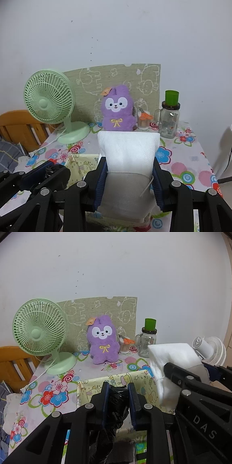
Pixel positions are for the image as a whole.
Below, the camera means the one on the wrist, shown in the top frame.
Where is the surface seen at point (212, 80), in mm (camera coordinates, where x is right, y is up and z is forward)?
(452, 187, 448)

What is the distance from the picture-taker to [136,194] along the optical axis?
0.276 feet

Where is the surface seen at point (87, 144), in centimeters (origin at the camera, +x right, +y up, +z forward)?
(-11.8, -11.5, 49.7)

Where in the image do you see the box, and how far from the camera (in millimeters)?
[81,165], 312 millimeters

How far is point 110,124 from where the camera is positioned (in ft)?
1.616

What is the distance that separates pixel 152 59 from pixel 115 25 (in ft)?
0.735

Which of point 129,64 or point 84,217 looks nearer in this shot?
point 84,217

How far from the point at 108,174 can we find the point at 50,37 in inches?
27.00

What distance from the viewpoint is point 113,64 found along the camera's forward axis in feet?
1.692

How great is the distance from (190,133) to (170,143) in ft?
0.416

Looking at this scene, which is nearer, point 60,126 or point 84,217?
point 84,217

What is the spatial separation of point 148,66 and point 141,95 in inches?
5.40

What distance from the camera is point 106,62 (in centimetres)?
51.6

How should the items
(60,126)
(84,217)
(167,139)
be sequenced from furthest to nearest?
(60,126)
(167,139)
(84,217)

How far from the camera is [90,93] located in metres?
0.593

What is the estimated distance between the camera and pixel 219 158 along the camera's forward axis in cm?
62.8

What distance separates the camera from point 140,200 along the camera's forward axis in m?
0.082

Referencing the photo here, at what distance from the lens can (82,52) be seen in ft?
1.667
